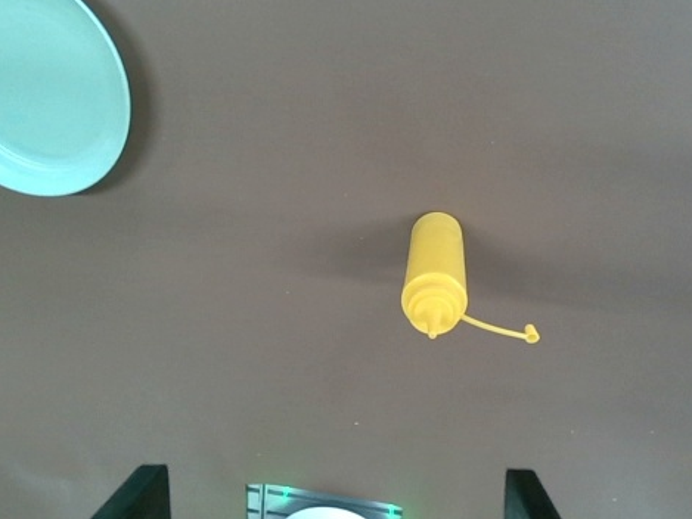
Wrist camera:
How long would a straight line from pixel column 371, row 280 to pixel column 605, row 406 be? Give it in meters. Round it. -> 0.29 m
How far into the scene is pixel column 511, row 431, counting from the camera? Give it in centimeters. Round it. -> 62 cm
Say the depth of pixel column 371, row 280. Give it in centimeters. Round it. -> 57 cm
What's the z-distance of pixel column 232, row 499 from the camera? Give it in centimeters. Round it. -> 73 cm
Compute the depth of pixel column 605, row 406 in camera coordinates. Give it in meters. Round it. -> 0.59 m
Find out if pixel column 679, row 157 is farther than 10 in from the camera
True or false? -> true
